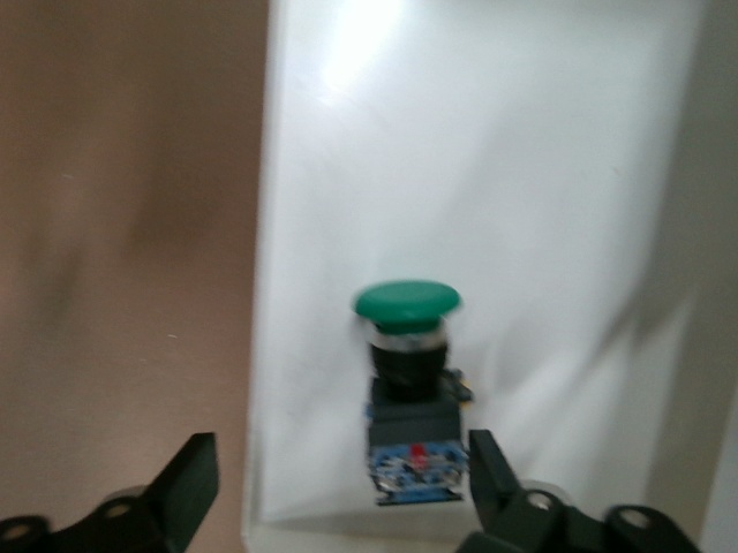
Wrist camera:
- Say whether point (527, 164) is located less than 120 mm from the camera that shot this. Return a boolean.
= false
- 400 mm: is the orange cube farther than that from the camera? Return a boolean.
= not visible
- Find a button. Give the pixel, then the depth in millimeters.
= (406, 392), 184 mm
